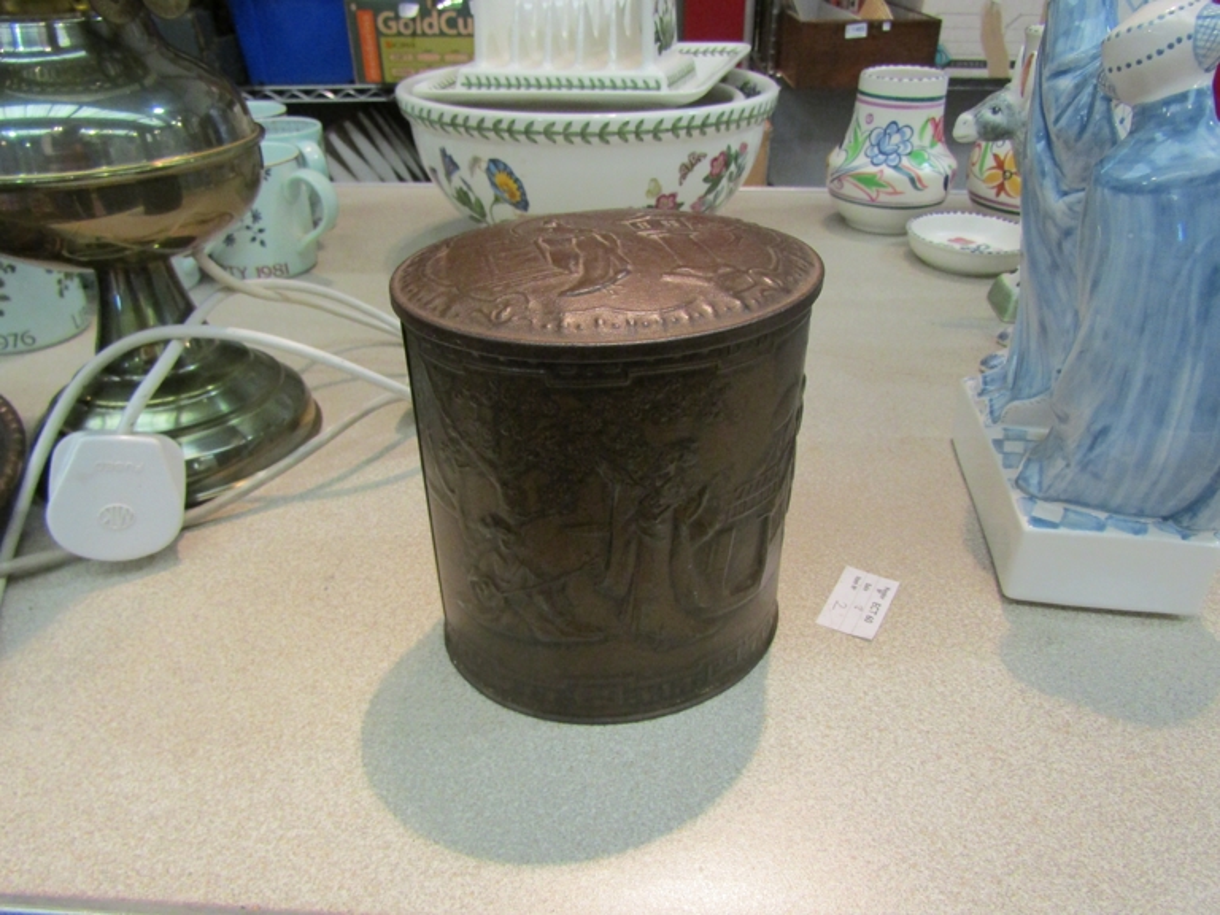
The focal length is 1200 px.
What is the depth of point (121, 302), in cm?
52.3
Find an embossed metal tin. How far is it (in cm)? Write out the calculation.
Position in the image: (606, 448)
Edges: (601, 720), (615, 210)
Size in pixels = √((615 - 601)² + (720 - 210)²) = 510 px
Physical size ≈ 16.6 cm
Distance = focal length · physical size / size in pixels = 1200 · 16.6 / 510 = 39.1 cm
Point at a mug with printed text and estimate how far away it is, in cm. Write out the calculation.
Position in the image: (280, 220)
Edges: (248, 278), (308, 167)
Size in pixels = √((308 - 248)² + (278 - 167)²) = 126 px
Physical size ≈ 7.4 cm
Distance = focal length · physical size / size in pixels = 1200 · 7.4 / 126 = 70.5 cm
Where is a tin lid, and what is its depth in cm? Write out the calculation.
Position in the image: (607, 280)
Edges: (391, 289), (823, 270)
Size in pixels = √((823 - 391)² + (289 - 270)²) = 432 px
Physical size ≈ 13.8 cm
Distance = focal length · physical size / size in pixels = 1200 · 13.8 / 432 = 38.3 cm
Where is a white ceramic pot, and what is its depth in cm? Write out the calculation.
Position in the image: (590, 153)
Edges: (424, 159), (761, 140)
Size in pixels = √((761 - 424)² + (159 - 140)²) = 338 px
Physical size ≈ 18.4 cm
Distance = focal length · physical size / size in pixels = 1200 · 18.4 / 338 = 65.3 cm
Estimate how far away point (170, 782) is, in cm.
41.2
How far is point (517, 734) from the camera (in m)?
0.424
